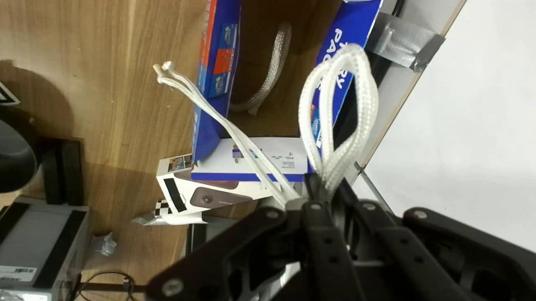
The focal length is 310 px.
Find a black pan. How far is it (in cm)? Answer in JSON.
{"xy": [19, 158], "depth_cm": 55.6}
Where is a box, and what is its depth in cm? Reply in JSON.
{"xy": [192, 195], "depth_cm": 61.2}
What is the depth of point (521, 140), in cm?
25.1
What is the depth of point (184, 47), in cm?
51.3
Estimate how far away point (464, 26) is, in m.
0.316
